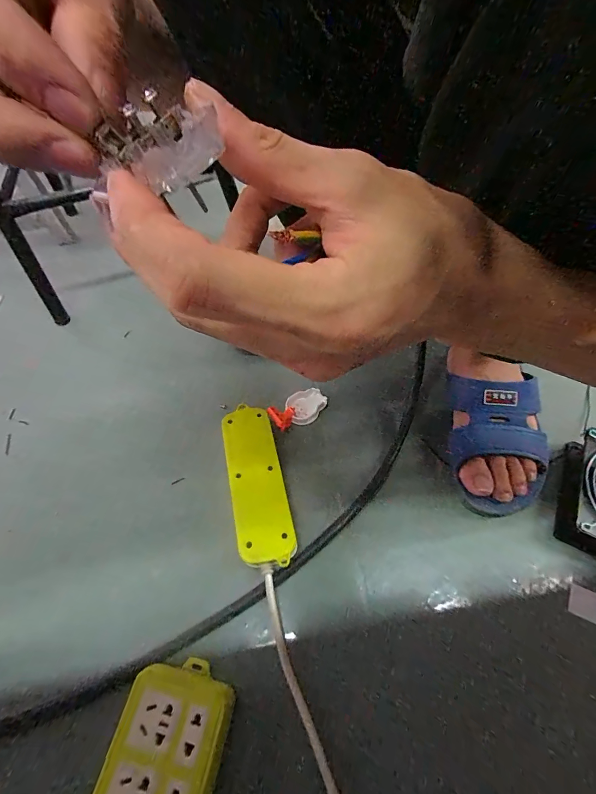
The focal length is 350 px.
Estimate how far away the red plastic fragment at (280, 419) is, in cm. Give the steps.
Edges: (267, 413), (294, 413)
True size ≈ 3.4 cm
Size in pixels = 294 - 267 = 27 px
Depth = focal length × true size / size in pixels = 350 × 3.4 / 27 = 44.1 cm
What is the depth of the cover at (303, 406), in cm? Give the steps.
Edges: (292, 418), (327, 400)
True size ≈ 5.1 cm
Size in pixels = √((327 - 292)² + (418 - 400)²) = 39 px
Depth = focal length × true size / size in pixels = 350 × 5.1 / 39 = 45.8 cm
